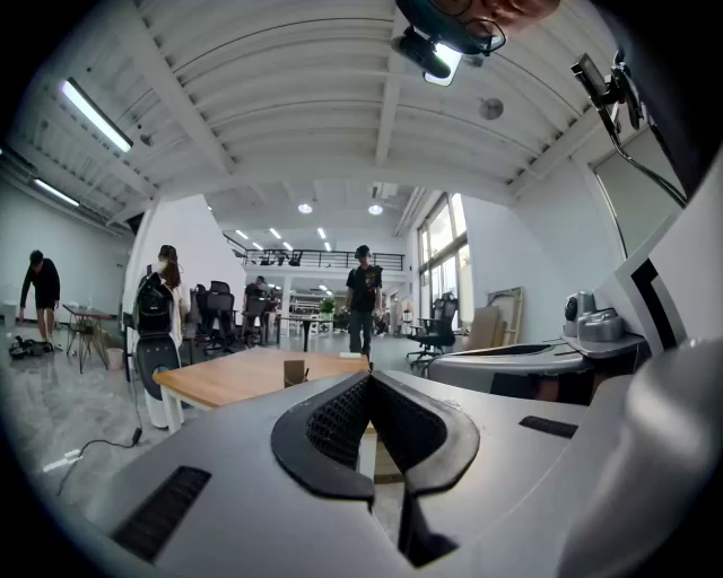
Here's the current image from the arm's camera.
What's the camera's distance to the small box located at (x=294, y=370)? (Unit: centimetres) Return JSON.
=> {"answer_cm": 57.9}
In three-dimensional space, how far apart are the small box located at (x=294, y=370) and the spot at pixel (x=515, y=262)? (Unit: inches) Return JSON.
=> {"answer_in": 108.7}
